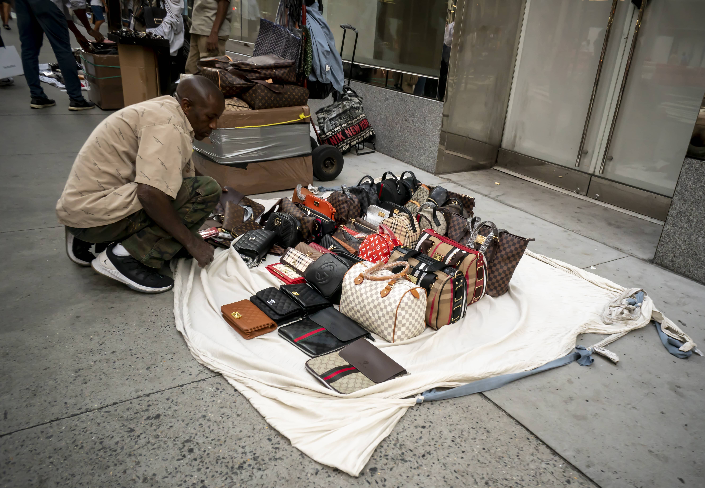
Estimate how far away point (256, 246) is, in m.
3.252
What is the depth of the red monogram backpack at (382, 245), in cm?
314.5
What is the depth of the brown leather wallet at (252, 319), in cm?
252.3
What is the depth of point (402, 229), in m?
3.336
